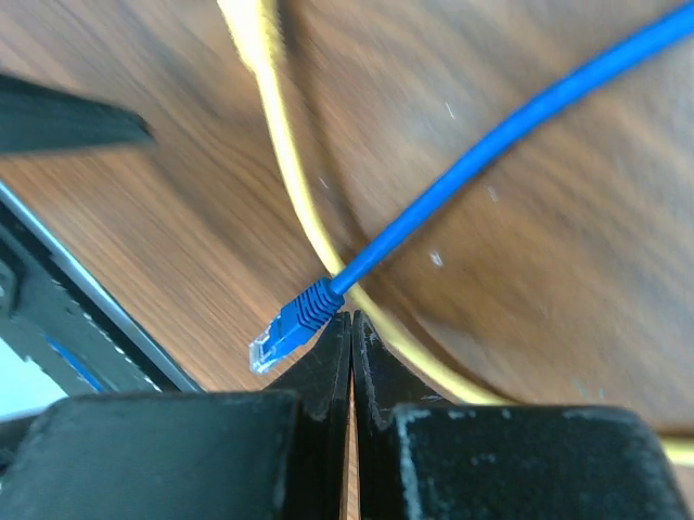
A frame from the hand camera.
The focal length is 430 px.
* **point (376, 89) depth from viewpoint:** 12.6cm
* **point (101, 48) depth value:** 16.8cm
* **point (345, 241) distance from viewpoint:** 15.6cm
